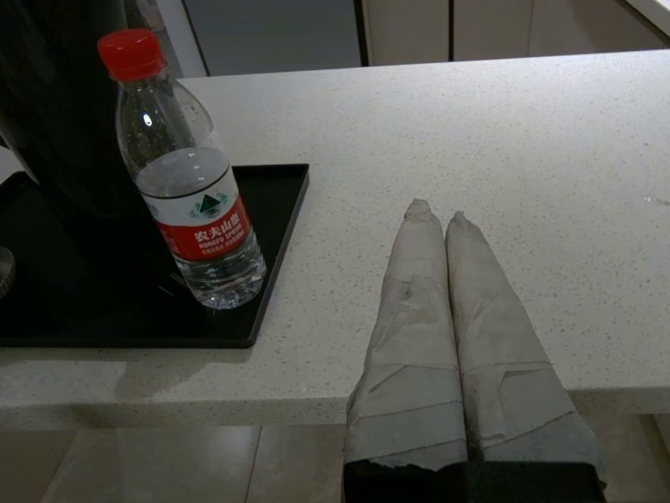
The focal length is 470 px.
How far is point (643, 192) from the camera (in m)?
0.468
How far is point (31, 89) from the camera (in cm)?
32.6
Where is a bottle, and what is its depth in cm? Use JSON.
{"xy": [175, 158], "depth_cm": 30.1}
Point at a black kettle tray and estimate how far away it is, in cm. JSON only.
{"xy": [68, 307], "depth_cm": 40.4}
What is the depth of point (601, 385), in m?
0.326
